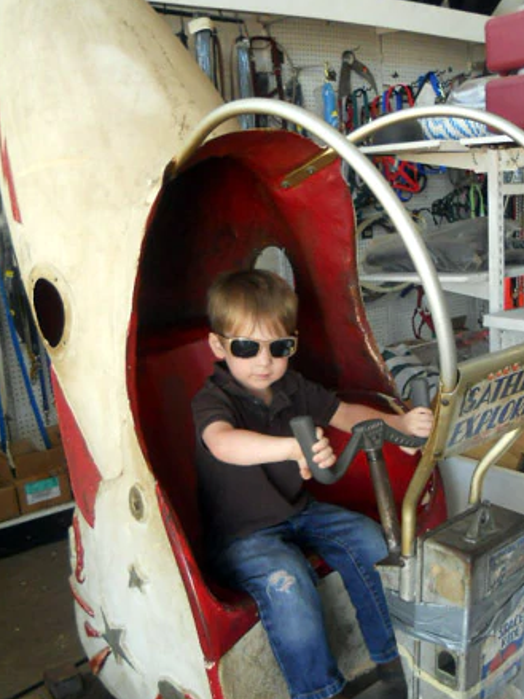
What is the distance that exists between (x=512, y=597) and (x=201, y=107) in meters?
1.32

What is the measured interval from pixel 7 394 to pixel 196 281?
1.80 m

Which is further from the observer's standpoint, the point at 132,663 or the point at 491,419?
the point at 132,663

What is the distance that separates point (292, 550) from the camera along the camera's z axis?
5.62ft

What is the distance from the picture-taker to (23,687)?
2525 millimetres

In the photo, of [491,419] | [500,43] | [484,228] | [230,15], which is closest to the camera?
[491,419]

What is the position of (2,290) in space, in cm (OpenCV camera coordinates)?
(-117, -26, 350)

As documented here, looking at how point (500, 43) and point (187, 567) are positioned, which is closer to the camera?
point (187, 567)

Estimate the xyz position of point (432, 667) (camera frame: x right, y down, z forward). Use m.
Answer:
(0.32, 0.61, 1.38)

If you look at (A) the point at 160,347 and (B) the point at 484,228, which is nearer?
(A) the point at 160,347

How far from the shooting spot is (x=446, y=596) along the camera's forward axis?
51.7 inches

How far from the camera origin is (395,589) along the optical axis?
4.60ft

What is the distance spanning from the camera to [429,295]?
1018mm

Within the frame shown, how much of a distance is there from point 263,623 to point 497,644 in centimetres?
50

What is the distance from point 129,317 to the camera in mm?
1562

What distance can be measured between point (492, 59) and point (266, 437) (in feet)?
5.47

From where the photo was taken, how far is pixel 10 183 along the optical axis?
1930 mm

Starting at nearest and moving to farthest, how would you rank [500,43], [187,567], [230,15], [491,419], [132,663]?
[491,419] → [187,567] → [132,663] → [500,43] → [230,15]

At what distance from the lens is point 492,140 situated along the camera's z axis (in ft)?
7.53

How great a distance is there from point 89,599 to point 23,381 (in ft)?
6.63

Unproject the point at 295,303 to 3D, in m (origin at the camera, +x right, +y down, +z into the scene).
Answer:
(0.08, -0.11, 1.80)

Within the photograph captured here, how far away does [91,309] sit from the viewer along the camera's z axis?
65.6 inches

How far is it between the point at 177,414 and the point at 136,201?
0.66m
